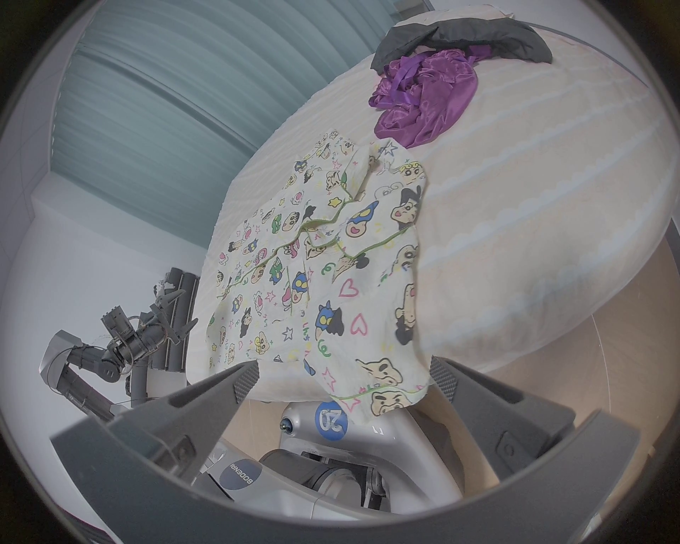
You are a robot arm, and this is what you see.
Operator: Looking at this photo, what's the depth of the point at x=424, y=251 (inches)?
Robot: 7 in
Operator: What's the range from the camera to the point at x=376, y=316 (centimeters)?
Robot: 18 cm
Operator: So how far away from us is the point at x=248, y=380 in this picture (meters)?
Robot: 0.08 m
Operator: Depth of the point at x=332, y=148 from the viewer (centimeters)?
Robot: 36 cm
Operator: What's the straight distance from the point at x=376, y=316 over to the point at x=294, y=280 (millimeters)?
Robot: 166 mm
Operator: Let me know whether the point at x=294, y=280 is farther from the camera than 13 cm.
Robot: yes
